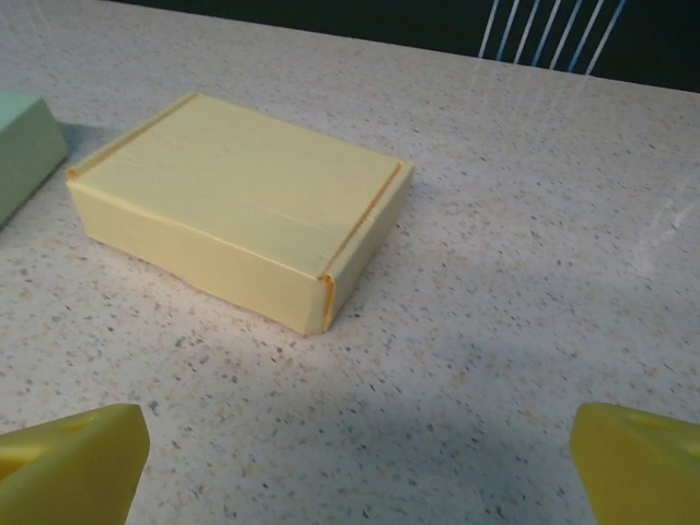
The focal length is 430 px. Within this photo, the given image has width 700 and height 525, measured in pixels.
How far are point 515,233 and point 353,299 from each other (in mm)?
119

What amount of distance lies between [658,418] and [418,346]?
136 millimetres

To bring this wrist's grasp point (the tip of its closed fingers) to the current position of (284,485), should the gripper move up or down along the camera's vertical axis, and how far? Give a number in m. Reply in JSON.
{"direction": "down", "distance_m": 0.051}

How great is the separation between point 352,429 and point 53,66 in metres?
0.40

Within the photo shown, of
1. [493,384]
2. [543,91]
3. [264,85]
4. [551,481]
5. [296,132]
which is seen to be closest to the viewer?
[551,481]

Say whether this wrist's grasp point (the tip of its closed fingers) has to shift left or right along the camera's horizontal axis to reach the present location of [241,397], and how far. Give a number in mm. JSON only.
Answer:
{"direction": "left", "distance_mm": 50}

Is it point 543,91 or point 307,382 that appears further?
point 543,91

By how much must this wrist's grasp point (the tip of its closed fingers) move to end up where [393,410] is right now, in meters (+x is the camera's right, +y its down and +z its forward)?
(0.017, 0.029, 0.097)

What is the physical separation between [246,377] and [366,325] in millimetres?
64

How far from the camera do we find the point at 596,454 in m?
0.09

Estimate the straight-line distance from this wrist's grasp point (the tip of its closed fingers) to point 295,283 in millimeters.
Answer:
102

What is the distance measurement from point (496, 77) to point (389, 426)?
0.36 metres

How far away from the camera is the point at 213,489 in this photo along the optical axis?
6.47 inches

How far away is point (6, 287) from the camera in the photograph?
0.22 meters

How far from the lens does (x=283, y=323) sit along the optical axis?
21.1 centimetres

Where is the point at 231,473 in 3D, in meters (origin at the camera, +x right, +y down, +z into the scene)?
(-0.048, 0.082, 0.169)

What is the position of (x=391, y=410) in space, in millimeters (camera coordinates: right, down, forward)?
(18, 64, 190)

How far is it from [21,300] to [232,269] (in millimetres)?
111

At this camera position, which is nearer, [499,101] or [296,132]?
[296,132]

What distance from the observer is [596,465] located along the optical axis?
0.09 metres

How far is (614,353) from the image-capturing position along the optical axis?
218 mm

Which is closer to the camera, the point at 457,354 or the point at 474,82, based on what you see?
the point at 457,354

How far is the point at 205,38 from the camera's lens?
42.3 cm

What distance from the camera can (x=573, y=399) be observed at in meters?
0.20

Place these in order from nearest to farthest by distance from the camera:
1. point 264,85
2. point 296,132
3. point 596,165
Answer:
point 296,132
point 596,165
point 264,85

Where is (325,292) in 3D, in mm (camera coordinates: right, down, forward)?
(-11, 11, 187)

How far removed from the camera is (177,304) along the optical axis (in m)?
0.22
